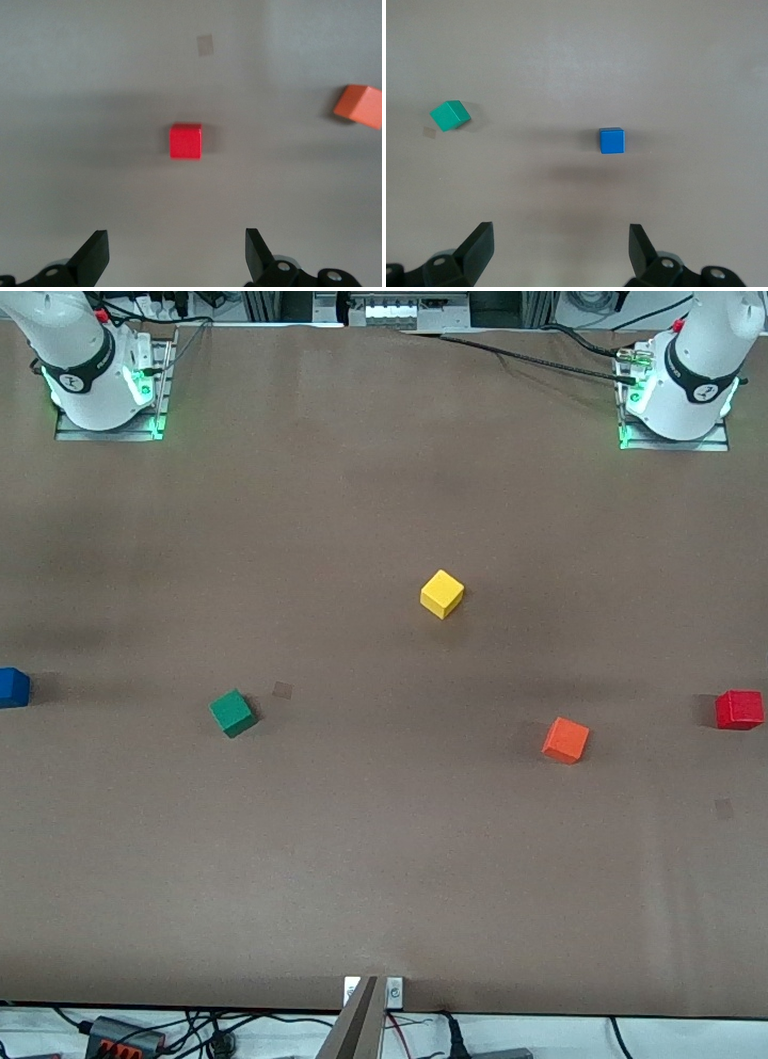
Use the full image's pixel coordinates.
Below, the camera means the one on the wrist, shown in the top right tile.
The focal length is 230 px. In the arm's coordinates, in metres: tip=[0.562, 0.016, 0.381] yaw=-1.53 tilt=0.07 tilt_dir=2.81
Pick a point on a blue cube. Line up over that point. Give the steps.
Blue cube: pixel (612, 140)
Going straight down, the gripper lands at: (576, 139)
Offset right in the picture ≈ 0.077 m
Offset up in the picture ≈ 0.005 m
Picture right, in the arm's axes = (cos(yaw), sin(yaw)) = (cos(-1.53), sin(-1.53)) = (0.041, -0.999)
Picture up, in the arm's axes = (-sin(yaw), cos(yaw)) = (0.999, 0.041)
Move = offset right × picture right + offset up × picture up = 0.077 × (0.041, -0.999) + 0.005 × (0.999, 0.041) = (0.008, -0.077) m
New position = tip + move = (0.562, 0.016) + (0.008, -0.077) = (0.570, -0.061) m
Distance to move = √(0.008² + (-0.077)²) = 0.077 m
Already lined up (within 0.02 m)? 0.077 ≥ 0.02, so no
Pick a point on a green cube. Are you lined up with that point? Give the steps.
Green cube: pixel (450, 115)
Going straight down, the gripper lands at: (576, 139)
Offset right in the picture ≈ -0.267 m
Offset up in the picture ≈ 0.064 m
Picture right, in the arm's axes = (cos(yaw), sin(yaw)) = (cos(-1.53), sin(-1.53)) = (0.041, -0.999)
Picture up, in the arm's axes = (-sin(yaw), cos(yaw)) = (0.999, 0.041)
Move = offset right × picture right + offset up × picture up = -0.267 × (0.041, -0.999) + 0.064 × (0.999, 0.041) = (0.053, 0.269) m
New position = tip + move = (0.562, 0.016) + (0.053, 0.269) = (0.615, 0.285) m
Distance to move = √(0.053² + 0.269²) = 0.274 m
Lined up (within 0.02 m)? 0.274 ≥ 0.02, so no
